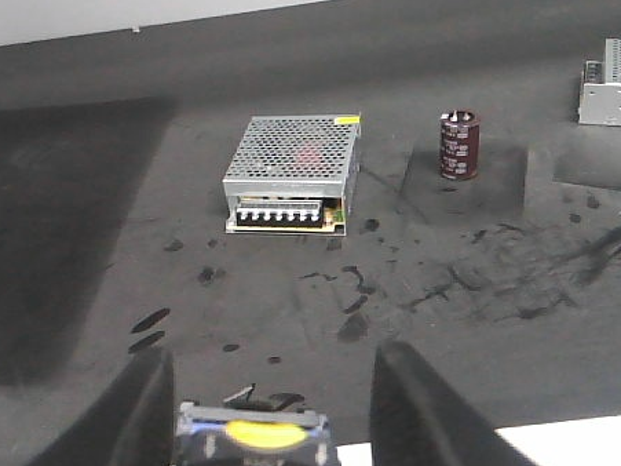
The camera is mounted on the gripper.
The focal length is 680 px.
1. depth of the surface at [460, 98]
Depth: 67.8 centimetres.
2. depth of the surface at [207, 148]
Depth: 65.5 centimetres.
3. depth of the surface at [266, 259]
Depth: 50.5 centimetres.
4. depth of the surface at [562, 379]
Depth: 39.5 centimetres.
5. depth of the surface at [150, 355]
Depth: 11.1 centimetres.
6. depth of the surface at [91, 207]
Depth: 59.0 centimetres.
